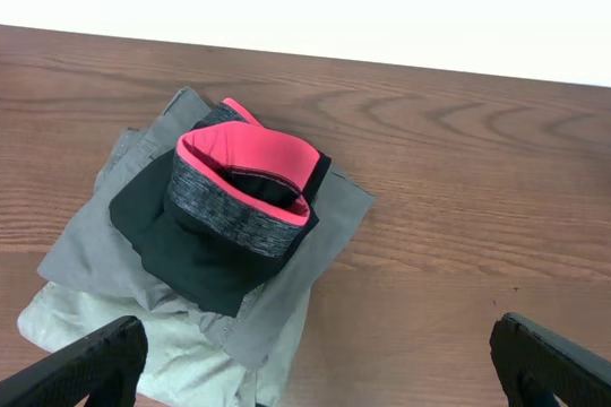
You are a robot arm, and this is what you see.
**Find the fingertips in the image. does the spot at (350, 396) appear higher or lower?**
lower

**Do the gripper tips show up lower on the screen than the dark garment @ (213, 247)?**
yes

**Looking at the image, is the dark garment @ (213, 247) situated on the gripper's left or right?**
left

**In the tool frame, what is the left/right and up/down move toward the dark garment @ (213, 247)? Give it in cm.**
left: 9.7cm, then down: 11.0cm

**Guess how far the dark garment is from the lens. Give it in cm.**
33.4cm

